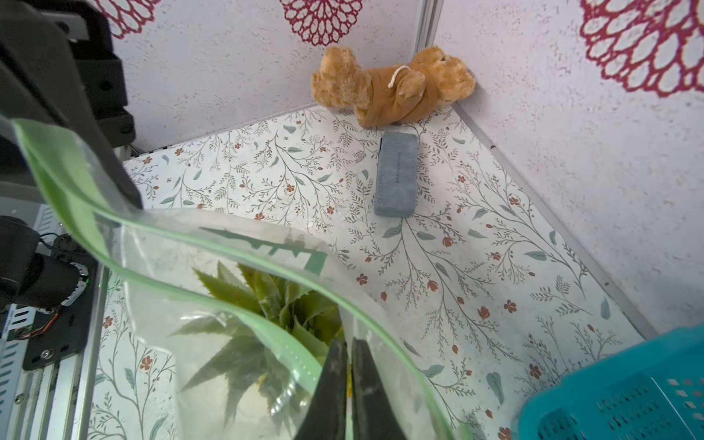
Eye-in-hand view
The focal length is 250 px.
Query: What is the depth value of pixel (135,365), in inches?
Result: Approximately 13.2 inches.
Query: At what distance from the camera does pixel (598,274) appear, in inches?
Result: It's about 15.1 inches away.
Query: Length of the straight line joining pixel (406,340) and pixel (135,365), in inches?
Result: My estimate is 14.6 inches.
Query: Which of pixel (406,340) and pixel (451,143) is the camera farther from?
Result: Pixel (451,143).
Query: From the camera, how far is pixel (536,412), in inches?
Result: About 8.3 inches from the camera.
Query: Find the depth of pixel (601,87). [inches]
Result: 13.0 inches from the camera.
